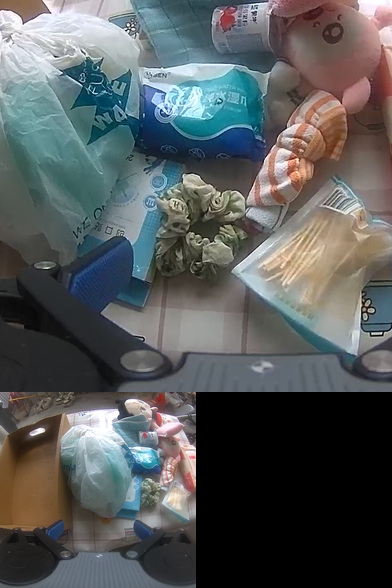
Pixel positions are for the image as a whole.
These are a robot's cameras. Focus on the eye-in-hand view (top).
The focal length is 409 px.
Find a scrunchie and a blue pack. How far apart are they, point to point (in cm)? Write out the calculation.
Scrunchie: at (199, 230), depth ≈ 33.9 cm
Blue pack: at (202, 119), depth ≈ 35.6 cm
Difference in the image plane ≈ 9.5 cm
Depth difference = 35.6 - 33.9 = 1.7 cm
Straight-line distance = √(difference in the image plane² + depth difference²) = √(9.5² + 1.7²) = 9.7 cm
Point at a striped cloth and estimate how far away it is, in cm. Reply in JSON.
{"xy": [302, 153], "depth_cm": 31.9}
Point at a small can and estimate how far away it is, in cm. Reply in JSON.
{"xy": [242, 28], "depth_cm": 37.2}
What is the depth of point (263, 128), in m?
0.372
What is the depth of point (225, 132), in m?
0.351
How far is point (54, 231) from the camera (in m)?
0.317
